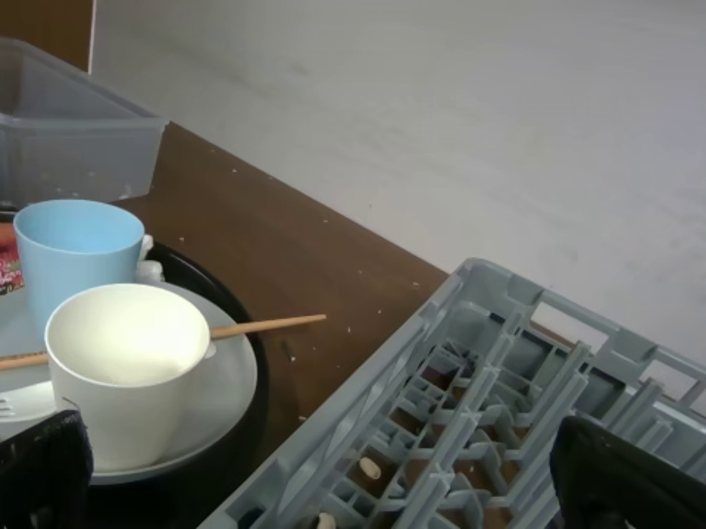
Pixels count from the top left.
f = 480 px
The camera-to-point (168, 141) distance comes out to 0.76 meters.
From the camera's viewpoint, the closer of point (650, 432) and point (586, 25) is point (650, 432).
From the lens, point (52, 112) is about 0.61 meters away.
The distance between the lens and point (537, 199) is 0.59 meters.
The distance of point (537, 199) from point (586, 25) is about 0.19 meters.
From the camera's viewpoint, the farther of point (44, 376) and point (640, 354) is point (640, 354).
